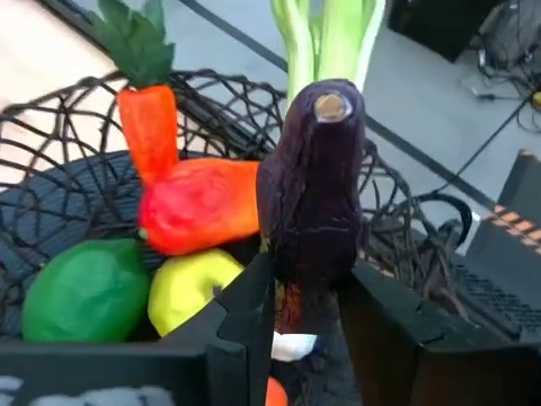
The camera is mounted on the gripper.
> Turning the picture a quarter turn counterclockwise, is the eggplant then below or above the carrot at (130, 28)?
above
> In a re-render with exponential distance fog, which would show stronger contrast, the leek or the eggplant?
the eggplant
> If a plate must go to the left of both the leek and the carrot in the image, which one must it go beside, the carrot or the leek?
the carrot
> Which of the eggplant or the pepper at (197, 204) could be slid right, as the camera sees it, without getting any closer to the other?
the eggplant
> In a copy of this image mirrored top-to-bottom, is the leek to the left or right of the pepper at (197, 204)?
right
